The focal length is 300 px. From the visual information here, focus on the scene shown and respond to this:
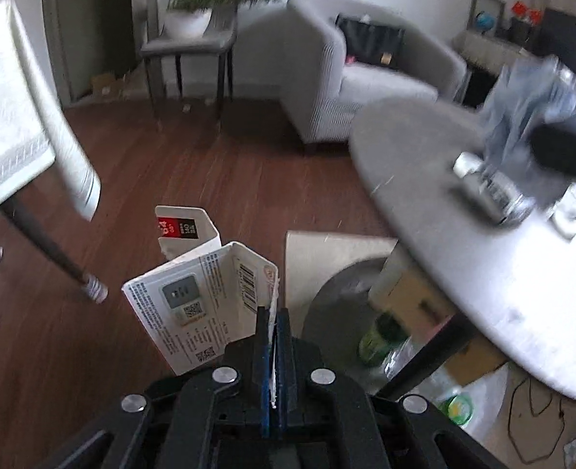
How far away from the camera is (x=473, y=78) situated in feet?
3.976

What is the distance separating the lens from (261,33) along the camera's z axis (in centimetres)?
134.2

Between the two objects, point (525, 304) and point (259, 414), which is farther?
point (525, 304)

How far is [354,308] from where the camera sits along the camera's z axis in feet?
1.910

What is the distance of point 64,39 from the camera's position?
4.238ft

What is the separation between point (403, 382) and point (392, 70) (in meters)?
1.297

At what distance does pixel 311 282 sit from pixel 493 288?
63.5 centimetres

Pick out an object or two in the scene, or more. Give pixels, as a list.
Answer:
- white folded card package (202, 303)

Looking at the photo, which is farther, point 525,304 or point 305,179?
point 305,179

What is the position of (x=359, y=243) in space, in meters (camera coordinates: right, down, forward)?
(0.220, 0.025, 0.898)

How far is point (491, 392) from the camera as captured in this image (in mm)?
456

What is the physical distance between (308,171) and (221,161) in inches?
13.50

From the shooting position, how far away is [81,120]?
1.408 meters

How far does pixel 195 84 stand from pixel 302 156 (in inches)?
35.60

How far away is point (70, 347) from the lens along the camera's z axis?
1.828 ft

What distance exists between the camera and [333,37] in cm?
78.2

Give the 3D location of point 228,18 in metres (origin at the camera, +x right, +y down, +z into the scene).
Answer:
(-0.274, -1.067, 1.170)

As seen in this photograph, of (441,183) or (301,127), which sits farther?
(301,127)
